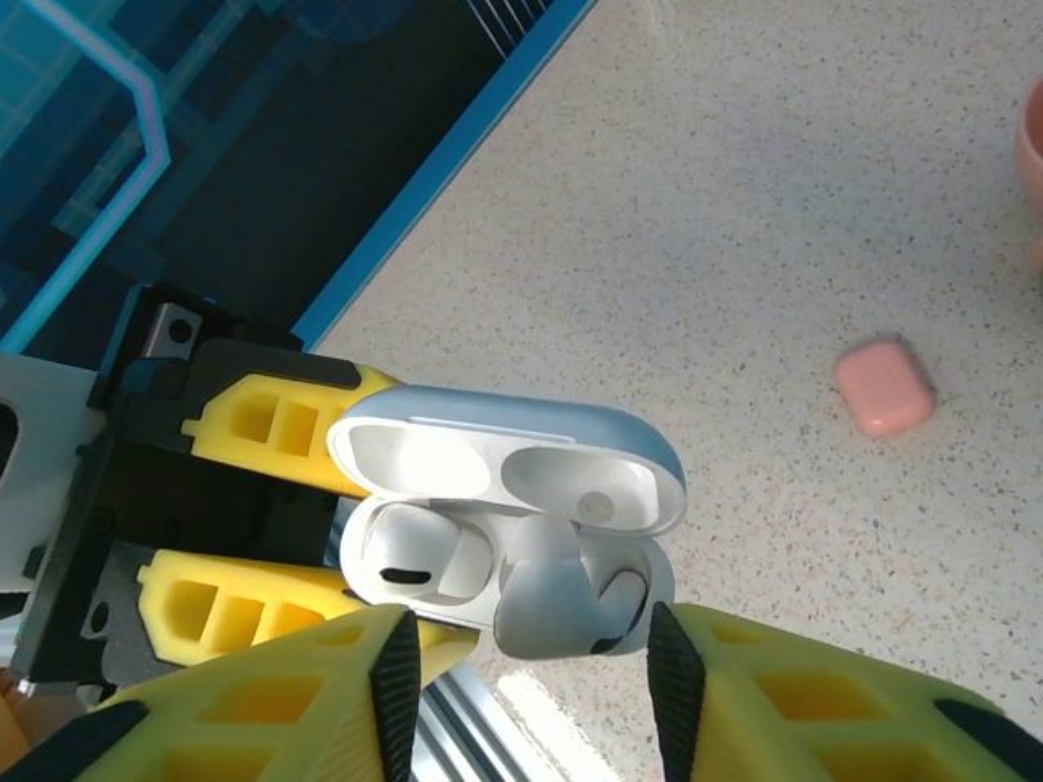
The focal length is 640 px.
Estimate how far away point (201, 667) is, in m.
0.070
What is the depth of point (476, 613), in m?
0.111
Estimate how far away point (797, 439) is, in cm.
42.2
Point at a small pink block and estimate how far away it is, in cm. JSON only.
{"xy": [888, 398], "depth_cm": 38.6}
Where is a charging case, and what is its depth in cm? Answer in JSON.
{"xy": [483, 460], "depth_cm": 10.2}
